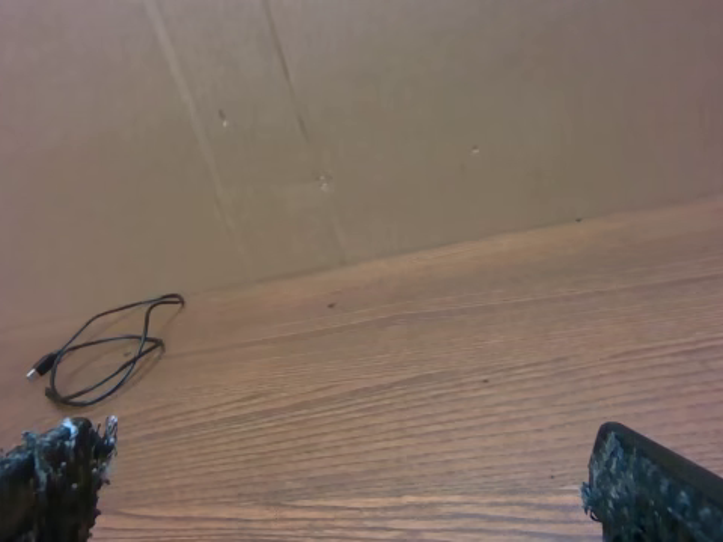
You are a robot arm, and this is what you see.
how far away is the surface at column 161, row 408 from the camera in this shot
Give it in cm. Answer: 47.5 centimeters
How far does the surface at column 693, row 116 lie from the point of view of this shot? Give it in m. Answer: 0.522 meters
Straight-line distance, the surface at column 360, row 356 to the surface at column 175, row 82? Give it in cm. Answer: 41.2 centimeters
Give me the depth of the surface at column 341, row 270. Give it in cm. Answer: 65.6 centimeters
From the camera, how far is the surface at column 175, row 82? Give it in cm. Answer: 59.8 centimeters
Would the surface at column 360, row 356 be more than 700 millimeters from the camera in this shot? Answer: Nope
